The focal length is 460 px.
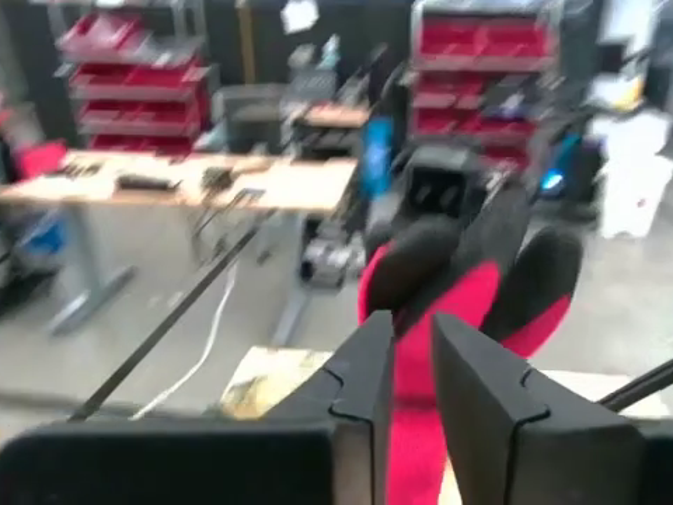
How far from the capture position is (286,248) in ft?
11.067

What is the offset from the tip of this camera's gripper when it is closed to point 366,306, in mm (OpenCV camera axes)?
(-5, 5, 98)

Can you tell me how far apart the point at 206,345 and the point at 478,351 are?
8.026 feet

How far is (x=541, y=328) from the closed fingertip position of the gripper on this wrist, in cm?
10.2

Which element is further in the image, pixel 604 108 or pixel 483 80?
pixel 483 80

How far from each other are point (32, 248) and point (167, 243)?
0.835m

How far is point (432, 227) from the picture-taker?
185 millimetres

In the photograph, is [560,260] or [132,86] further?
[132,86]

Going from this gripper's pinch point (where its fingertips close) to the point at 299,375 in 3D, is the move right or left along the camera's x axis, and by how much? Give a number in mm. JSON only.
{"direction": "left", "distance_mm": 70}

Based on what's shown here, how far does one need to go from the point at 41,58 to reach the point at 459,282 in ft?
18.821

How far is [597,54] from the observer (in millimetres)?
3376

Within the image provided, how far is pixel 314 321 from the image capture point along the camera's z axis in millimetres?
2534

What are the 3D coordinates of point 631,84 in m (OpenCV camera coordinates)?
(2.193, -1.248, 3.189)

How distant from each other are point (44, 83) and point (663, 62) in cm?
631.0

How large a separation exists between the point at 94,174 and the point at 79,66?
295.9cm

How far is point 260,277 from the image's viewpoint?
3.015m

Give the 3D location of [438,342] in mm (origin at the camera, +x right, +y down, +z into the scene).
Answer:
(21, 19, 93)

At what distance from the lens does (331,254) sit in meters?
0.337

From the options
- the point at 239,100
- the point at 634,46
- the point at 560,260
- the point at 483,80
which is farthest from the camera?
the point at 483,80

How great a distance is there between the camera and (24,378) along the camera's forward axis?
2175mm

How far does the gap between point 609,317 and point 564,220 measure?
1.478 meters

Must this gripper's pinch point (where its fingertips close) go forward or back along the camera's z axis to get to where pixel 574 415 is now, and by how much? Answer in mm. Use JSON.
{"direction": "back", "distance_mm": 52}

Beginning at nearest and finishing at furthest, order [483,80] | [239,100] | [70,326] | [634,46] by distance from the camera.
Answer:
[70,326] → [239,100] → [634,46] → [483,80]

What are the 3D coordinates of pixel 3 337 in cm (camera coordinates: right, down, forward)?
(-171.5, 43.9, 246.6)

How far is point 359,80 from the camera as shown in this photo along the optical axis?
14.340 feet

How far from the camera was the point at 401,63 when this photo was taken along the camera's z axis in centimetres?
421.7

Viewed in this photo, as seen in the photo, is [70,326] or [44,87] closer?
[70,326]
